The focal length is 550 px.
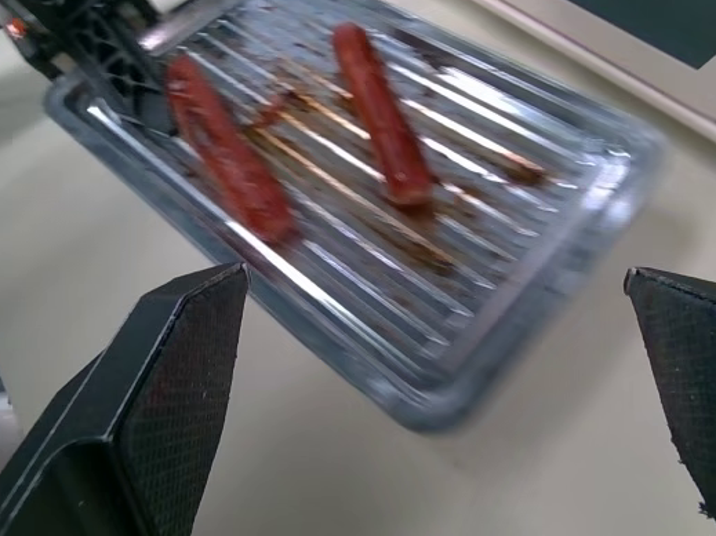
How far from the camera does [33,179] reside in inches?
12.09

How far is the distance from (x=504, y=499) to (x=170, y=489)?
14.3cm

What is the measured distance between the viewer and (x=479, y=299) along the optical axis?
0.22 m

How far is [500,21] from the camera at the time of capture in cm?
32.1

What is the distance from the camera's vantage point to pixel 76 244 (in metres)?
0.27

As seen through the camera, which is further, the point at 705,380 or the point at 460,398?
the point at 460,398

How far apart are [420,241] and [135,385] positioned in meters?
0.19

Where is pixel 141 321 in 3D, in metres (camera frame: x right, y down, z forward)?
(-0.029, 0.007, 0.073)

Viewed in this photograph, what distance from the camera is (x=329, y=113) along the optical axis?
28.8 centimetres

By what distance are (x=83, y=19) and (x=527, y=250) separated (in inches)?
9.17

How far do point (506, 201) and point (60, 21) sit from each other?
0.730 feet

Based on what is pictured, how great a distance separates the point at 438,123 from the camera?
278 millimetres

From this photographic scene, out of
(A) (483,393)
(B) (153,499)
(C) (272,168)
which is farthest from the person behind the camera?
(C) (272,168)

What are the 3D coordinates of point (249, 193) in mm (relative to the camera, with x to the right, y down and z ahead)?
(-51, -35, 255)

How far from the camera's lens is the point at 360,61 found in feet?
0.92

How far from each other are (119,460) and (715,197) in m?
0.26

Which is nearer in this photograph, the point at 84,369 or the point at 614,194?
the point at 84,369

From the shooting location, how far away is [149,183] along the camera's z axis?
27.8 centimetres

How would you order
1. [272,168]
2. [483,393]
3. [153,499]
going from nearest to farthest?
[153,499] < [483,393] < [272,168]

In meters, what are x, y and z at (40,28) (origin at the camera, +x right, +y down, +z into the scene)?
(-0.145, -0.110, 0.243)

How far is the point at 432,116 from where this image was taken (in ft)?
0.92

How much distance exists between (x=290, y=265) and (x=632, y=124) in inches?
6.57

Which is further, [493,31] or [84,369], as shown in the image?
[493,31]
